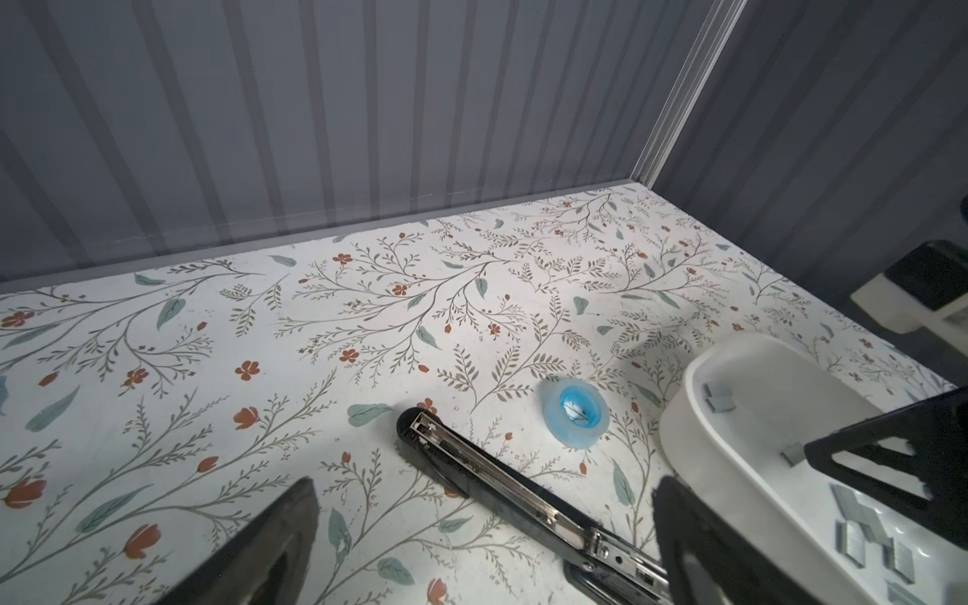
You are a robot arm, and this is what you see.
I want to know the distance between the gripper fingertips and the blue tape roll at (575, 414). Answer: It measures 216 millimetres.
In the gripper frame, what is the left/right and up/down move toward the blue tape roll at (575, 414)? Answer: The gripper should go 81 millimetres to the right and 123 millimetres down.
